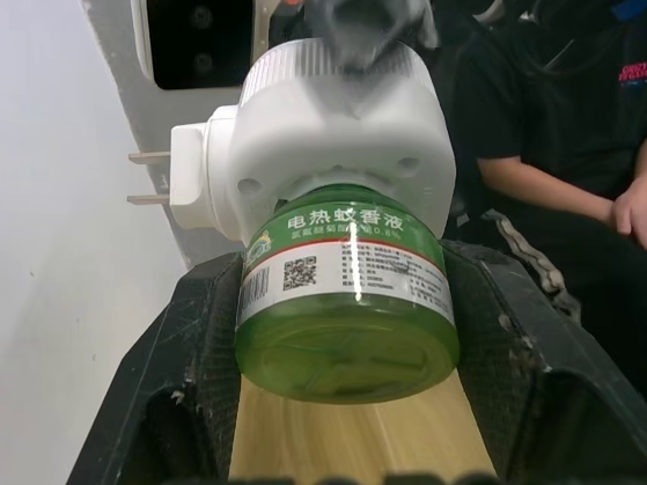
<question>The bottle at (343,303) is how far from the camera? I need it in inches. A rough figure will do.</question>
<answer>3 inches or so.</answer>
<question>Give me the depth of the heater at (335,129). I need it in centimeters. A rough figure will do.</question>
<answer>Roughly 9 centimeters from the viewpoint.</answer>
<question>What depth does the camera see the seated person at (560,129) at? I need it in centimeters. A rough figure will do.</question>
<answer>Maybe 91 centimeters.</answer>
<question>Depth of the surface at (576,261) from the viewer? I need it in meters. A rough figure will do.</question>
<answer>It's about 0.88 meters away.</answer>
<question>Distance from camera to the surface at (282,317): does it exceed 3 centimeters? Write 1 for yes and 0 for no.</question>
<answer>1</answer>
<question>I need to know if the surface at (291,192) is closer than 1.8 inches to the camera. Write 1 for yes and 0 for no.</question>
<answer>0</answer>
